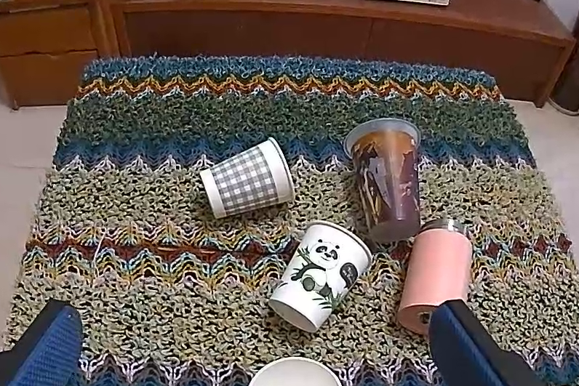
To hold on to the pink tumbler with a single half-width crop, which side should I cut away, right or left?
Left.
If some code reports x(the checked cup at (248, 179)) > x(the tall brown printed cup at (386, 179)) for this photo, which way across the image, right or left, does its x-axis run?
Left.
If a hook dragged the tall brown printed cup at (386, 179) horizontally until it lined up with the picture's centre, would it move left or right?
Left.
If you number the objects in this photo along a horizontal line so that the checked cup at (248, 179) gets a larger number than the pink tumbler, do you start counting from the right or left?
Right.
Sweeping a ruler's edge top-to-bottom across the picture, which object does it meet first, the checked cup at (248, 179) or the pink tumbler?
The checked cup.
